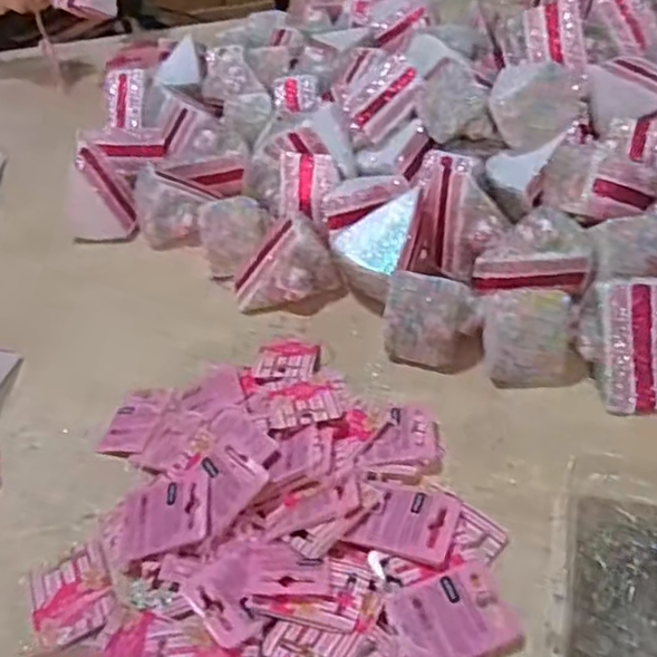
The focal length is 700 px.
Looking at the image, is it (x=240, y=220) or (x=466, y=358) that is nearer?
(x=466, y=358)

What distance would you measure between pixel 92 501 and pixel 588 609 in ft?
1.071

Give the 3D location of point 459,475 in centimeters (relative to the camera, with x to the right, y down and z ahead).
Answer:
(8.7, 9.6, 46.0)

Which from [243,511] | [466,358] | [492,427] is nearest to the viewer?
[243,511]

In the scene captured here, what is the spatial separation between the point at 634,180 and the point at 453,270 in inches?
6.60

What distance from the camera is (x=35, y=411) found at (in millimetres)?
549

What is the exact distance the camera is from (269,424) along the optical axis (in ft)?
1.559

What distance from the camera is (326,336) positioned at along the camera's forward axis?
0.573 m

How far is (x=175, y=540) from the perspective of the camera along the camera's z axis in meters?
0.422

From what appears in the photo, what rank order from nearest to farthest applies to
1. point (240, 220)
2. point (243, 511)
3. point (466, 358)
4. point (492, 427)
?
1. point (243, 511)
2. point (492, 427)
3. point (466, 358)
4. point (240, 220)

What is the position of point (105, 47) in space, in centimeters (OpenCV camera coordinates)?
(-36.7, -46.6, 115.6)

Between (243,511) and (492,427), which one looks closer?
(243,511)

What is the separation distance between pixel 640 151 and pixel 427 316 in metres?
0.256

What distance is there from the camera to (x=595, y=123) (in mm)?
680

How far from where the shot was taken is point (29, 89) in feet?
3.384

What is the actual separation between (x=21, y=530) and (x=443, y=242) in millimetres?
385

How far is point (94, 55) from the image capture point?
112.4cm

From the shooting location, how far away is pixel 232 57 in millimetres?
885

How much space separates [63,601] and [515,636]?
0.861 feet

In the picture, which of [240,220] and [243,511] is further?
[240,220]

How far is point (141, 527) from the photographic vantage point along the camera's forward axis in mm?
435

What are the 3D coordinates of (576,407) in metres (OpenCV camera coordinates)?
(0.177, 0.056, 0.495)

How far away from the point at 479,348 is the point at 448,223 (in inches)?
4.39
